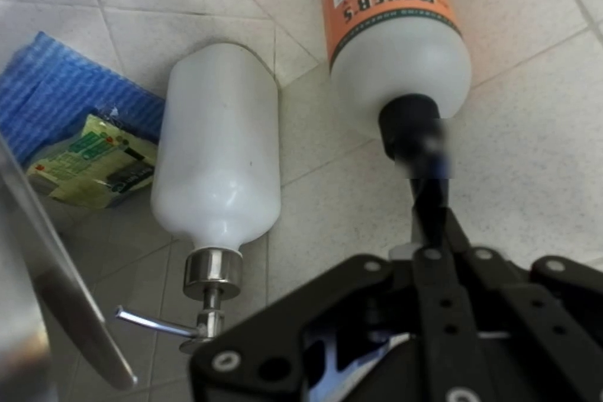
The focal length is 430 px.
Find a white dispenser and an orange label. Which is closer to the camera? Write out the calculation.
White dispenser: pixel (218, 147), depth ≈ 25.2 cm
Orange label: pixel (392, 2), depth ≈ 19.0 cm
Compare the depths: 19.0 < 25.2
Closer to the camera: orange label
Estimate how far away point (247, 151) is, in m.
0.259
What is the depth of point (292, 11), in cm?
29.0
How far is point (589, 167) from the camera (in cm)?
18.4
